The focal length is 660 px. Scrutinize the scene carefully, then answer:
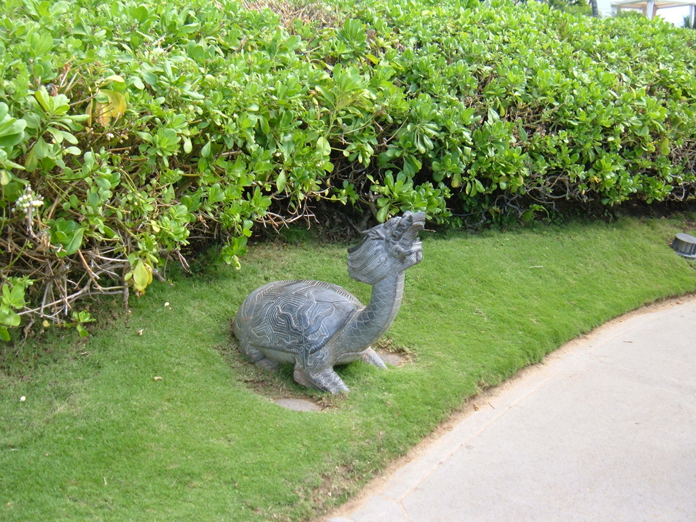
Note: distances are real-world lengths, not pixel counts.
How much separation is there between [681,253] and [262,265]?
199 inches

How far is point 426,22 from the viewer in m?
7.30

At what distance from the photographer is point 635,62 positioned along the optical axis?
329 inches

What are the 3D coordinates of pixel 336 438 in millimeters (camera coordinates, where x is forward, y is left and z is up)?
(3873, 66, -1049)

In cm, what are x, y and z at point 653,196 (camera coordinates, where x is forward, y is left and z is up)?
(795, -370, 79)

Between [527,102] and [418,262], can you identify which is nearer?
[418,262]

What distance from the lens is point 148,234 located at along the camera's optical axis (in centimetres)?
438

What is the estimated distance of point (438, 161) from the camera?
21.2ft

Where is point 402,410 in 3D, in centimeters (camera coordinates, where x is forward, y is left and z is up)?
(423, -35, -96)

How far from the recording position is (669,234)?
26.6 ft

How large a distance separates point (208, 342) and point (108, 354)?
68 centimetres

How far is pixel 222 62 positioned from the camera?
5023 millimetres

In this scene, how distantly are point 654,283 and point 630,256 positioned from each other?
1.61ft

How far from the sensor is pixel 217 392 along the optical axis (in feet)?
13.8

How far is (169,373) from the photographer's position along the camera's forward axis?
434 centimetres

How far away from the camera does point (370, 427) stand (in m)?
4.02

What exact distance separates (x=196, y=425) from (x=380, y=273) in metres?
1.44

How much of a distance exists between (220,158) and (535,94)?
383 cm

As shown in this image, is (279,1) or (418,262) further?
(279,1)

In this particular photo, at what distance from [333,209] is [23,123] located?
3.69 meters

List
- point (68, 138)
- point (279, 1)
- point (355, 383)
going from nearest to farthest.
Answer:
point (68, 138) → point (355, 383) → point (279, 1)

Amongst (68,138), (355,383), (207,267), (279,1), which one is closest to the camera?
(68,138)

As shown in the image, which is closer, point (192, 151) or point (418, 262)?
point (418, 262)
